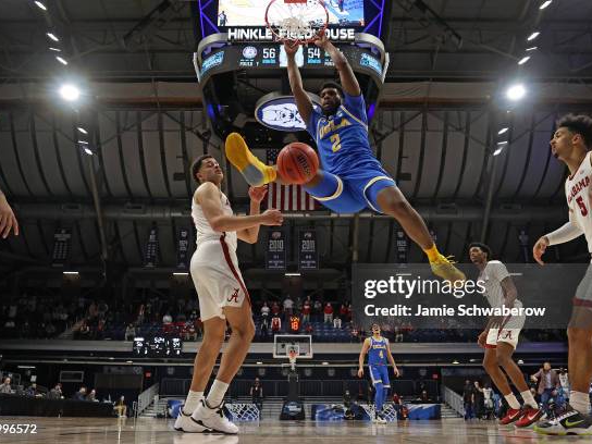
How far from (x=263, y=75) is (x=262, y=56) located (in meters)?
1.54

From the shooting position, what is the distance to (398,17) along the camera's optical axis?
65.8ft

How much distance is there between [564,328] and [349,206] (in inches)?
979

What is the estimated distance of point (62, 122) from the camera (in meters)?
25.8

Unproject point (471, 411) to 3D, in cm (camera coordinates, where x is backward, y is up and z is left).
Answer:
(-2019, -684, -633)

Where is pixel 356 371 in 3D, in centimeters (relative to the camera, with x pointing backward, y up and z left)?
(-2632, -704, -284)

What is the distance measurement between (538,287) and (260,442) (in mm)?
25678

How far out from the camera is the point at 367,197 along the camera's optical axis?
4864 millimetres

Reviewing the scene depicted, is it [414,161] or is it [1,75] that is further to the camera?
[414,161]

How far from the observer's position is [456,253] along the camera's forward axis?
30.3m

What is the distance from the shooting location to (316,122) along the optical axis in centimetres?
563

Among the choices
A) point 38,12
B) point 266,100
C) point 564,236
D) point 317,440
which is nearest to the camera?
point 317,440

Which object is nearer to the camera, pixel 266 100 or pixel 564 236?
pixel 564 236

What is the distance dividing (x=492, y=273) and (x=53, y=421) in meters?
5.92

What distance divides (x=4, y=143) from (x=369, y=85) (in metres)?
21.1

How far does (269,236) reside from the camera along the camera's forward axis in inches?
1002

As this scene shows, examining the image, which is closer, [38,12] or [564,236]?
[564,236]

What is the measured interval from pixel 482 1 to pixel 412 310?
43.5 ft

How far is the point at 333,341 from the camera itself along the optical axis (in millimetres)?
25749

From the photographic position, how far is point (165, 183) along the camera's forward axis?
28.2m

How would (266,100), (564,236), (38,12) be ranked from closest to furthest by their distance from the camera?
1. (564,236)
2. (266,100)
3. (38,12)

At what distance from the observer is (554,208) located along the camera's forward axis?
2813 cm

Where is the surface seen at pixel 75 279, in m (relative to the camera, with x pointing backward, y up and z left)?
(-32.28, -3.31, 12.77)
